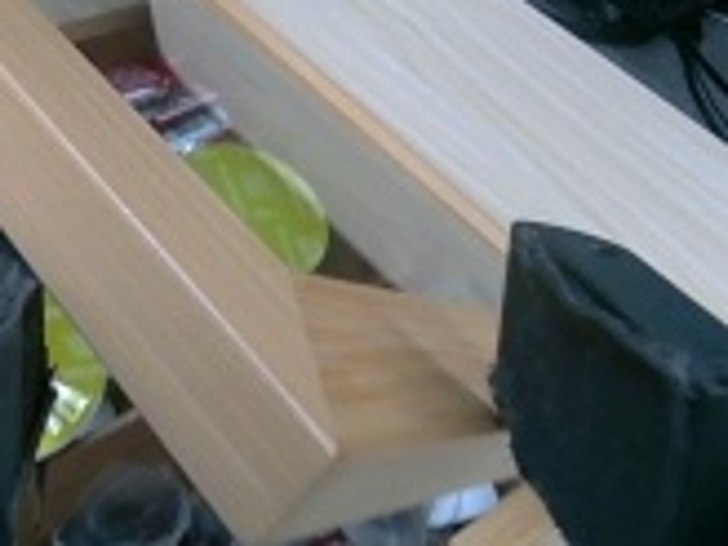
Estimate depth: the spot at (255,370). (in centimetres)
7.8

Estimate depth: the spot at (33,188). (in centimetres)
8.8

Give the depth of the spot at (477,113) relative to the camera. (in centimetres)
49.1

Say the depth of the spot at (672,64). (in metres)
1.839

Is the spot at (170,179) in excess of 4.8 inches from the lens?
nope

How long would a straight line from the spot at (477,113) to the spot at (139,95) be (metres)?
0.224

